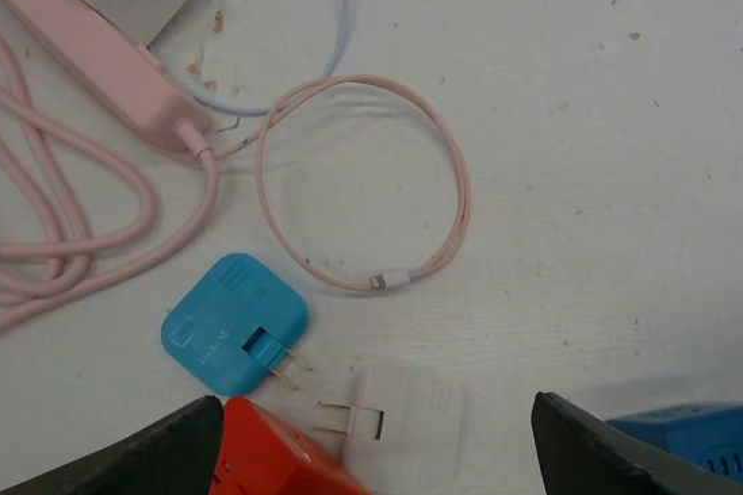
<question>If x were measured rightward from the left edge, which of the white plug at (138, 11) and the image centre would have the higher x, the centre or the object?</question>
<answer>the centre</answer>
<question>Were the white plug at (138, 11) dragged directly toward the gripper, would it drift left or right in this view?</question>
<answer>right</answer>
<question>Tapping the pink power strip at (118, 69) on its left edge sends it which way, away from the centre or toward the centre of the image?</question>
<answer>toward the centre</answer>
